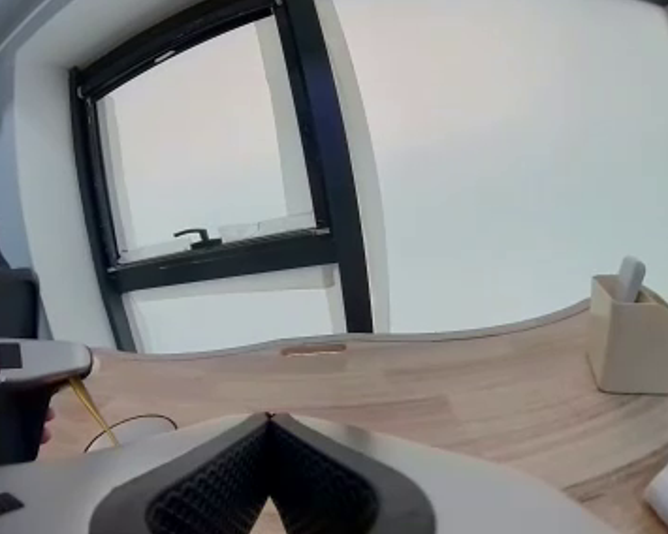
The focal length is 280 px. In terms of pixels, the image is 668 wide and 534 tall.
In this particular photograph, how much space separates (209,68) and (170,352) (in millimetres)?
1011

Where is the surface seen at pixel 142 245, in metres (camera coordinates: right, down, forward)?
(-0.683, -0.081, 0.873)

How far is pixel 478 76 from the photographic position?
715 mm

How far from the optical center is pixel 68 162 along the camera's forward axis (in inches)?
26.99

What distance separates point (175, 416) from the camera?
31.4cm

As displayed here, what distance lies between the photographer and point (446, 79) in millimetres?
726

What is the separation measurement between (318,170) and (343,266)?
0.261 m

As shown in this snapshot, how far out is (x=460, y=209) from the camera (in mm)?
796

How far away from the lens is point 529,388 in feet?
0.967

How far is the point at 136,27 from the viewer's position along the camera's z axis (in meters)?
0.642

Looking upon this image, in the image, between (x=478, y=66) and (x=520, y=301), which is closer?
(x=478, y=66)

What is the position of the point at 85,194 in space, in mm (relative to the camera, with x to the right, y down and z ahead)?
(-851, -262, 744)

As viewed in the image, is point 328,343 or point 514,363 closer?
point 514,363

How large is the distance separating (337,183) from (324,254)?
7.72 inches

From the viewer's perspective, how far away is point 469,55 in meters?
0.704

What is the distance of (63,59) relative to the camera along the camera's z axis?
0.591 meters

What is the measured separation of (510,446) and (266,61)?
100.1 centimetres

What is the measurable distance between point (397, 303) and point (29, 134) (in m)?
1.281

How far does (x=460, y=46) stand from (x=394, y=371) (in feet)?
2.934

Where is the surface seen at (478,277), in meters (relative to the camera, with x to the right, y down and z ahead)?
(0.433, 0.030, 0.830)

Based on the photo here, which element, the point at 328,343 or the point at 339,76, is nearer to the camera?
the point at 328,343

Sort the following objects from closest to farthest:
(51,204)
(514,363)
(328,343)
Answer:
1. (514,363)
2. (328,343)
3. (51,204)

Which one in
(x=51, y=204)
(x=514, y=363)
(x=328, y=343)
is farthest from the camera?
(x=51, y=204)
